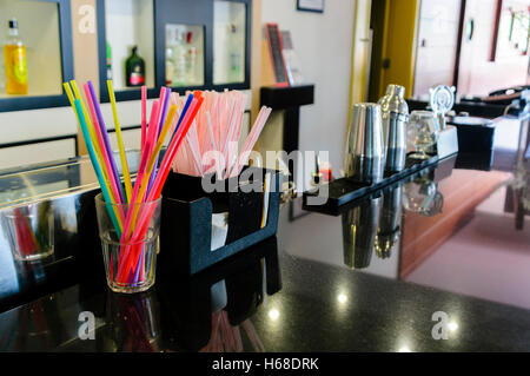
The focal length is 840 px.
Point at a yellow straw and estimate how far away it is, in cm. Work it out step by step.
Location: (152, 164)
Edges: (127, 235), (173, 105)
Size in the image = √((173 − 127)² + (235 − 105)²) = 138 px
Physical size ≈ 15.7 cm
Depth = focal length × physical size ÷ size in the image = 840 × 15.7 ÷ 138 = 95.6 cm
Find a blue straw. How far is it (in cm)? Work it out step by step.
Location: (95, 165)
Edges: (75, 99), (119, 237)
Size in the image = √((119 − 75)² + (237 − 99)²) = 145 px
Physical size ≈ 16.1 cm
Depth = focal length × physical size ÷ size in the image = 840 × 16.1 ÷ 145 = 93.3 cm
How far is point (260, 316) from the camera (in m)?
0.95
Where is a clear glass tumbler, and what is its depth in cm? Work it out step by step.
Location: (128, 243)
Edges: (126, 204), (132, 292)
Size in the image = √((132 − 126)² + (292 − 204)²) = 88 px
Physical size ≈ 10.2 cm
Depth = focal length × physical size ÷ size in the image = 840 × 10.2 ÷ 88 = 97.4 cm
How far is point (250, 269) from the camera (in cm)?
107.9
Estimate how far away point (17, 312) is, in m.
0.94
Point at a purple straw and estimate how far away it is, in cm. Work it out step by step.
Location: (106, 140)
Edges: (90, 81), (124, 202)
Size in the image = √((124 − 90)² + (202 − 81)²) = 126 px
Physical size ≈ 14.1 cm
Depth = focal length × physical size ÷ size in the image = 840 × 14.1 ÷ 126 = 94.0 cm
